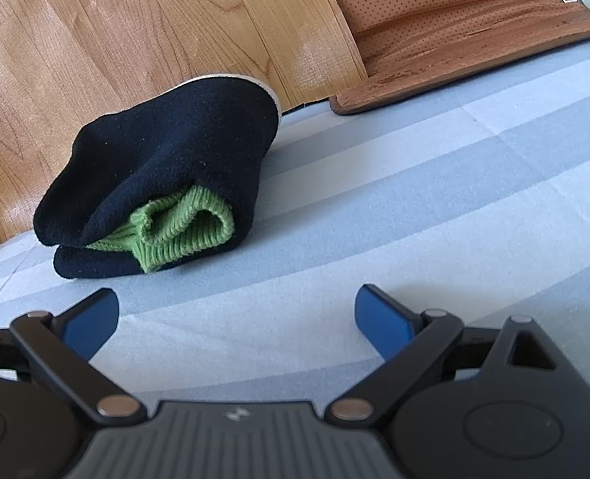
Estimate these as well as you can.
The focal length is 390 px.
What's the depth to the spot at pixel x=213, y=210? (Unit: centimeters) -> Its depth is about 23 centimeters.
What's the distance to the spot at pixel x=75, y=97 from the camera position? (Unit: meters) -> About 0.46 meters from the camera.
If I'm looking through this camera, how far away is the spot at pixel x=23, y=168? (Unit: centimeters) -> Somewhere near 52 centimeters.
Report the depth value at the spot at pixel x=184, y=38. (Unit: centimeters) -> Around 43 centimeters.
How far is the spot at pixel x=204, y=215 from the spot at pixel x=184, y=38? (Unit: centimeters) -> They're about 31 centimeters apart.
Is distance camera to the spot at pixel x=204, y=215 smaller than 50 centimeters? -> yes
